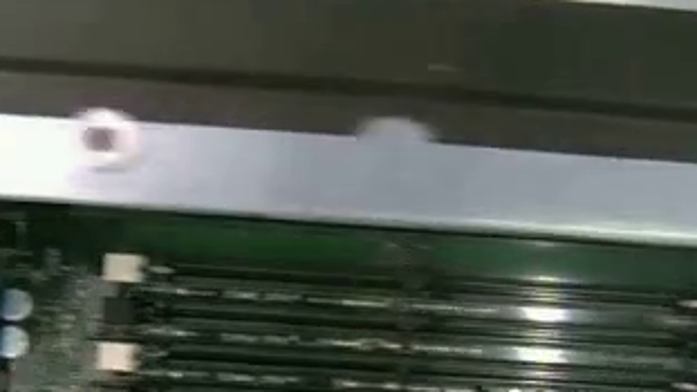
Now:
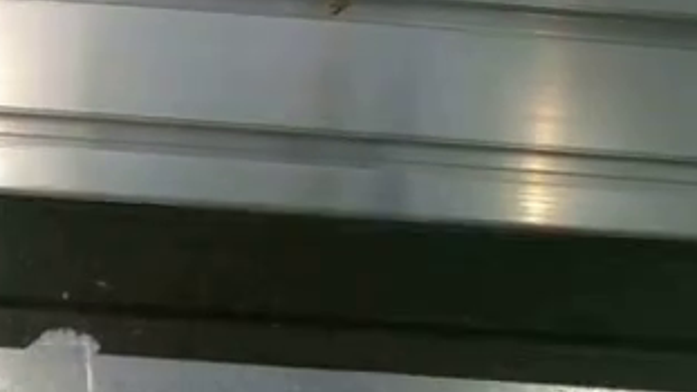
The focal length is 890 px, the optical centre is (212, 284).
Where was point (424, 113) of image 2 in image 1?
hidden
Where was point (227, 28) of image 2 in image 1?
out of view
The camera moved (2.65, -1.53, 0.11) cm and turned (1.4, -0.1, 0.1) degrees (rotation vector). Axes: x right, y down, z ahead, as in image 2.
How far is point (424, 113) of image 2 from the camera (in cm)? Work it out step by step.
Match in image 1: hidden, so can't triangulate
Depth ≈ 25.2 cm
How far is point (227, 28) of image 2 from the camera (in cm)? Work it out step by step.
Match in image 1: out of view, so can't triangulate
Depth ≈ 25.3 cm
